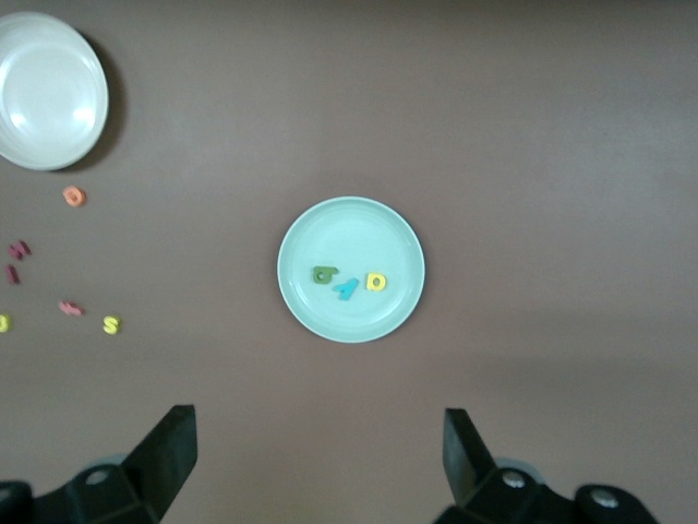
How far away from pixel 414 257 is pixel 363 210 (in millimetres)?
94

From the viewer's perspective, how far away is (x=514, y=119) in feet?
1.82

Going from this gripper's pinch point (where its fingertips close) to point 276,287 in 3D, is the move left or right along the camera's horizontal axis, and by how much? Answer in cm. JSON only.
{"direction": "left", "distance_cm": 9.7}

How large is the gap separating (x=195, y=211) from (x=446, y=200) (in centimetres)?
35.3

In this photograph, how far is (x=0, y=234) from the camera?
2.057 ft

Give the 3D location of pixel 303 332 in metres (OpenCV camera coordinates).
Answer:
(-0.070, 0.099, 0.613)

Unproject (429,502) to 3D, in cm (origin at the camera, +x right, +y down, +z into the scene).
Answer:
(11.7, 36.1, 63.4)

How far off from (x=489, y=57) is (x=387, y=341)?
405 mm

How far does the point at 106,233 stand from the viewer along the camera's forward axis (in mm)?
615

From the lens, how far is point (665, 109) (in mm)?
539

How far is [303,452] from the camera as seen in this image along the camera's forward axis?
63.8cm

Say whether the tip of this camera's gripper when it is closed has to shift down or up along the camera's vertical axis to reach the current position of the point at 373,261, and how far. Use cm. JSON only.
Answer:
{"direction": "up", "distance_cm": 6.3}

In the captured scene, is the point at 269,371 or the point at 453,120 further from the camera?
the point at 269,371

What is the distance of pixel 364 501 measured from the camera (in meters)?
0.64

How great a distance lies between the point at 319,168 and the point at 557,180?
0.32m

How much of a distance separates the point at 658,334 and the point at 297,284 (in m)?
0.51

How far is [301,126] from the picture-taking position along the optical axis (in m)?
0.57

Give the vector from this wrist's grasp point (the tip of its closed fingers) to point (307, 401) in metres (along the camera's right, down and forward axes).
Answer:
(-0.056, 0.144, 0.463)

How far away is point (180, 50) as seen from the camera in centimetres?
57.3

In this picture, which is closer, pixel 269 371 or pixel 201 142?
pixel 201 142

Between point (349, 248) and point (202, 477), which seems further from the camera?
point (202, 477)

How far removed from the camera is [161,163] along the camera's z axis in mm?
595

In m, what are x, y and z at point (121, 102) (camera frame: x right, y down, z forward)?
(-0.324, -0.227, 0.588)

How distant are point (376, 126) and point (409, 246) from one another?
16.7 cm

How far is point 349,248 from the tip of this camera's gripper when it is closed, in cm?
43.0
